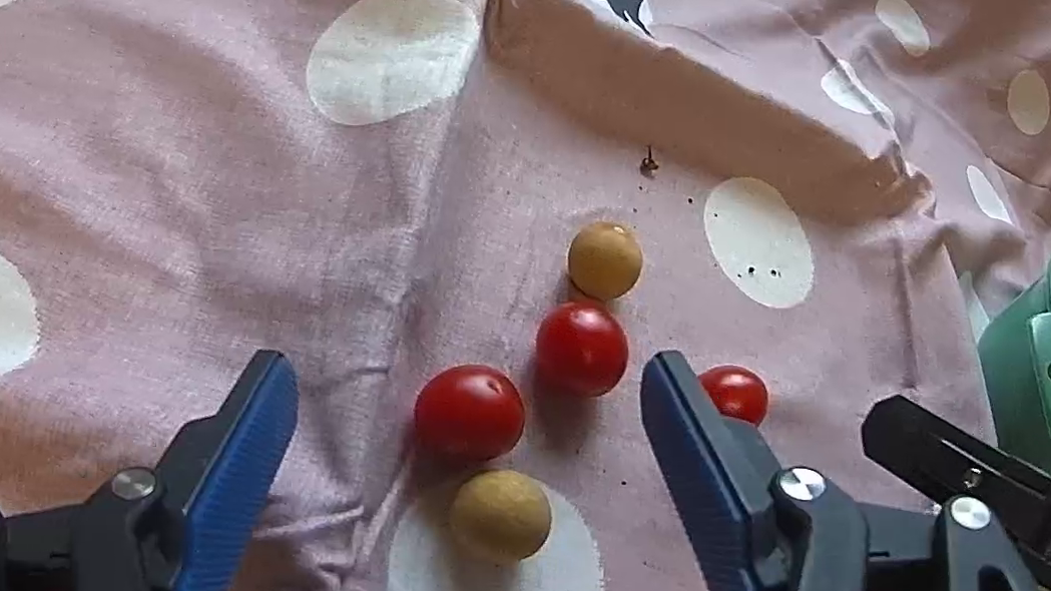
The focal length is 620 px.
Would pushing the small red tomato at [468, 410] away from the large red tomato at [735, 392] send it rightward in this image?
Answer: no
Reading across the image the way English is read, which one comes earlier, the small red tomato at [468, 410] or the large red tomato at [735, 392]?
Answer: the small red tomato
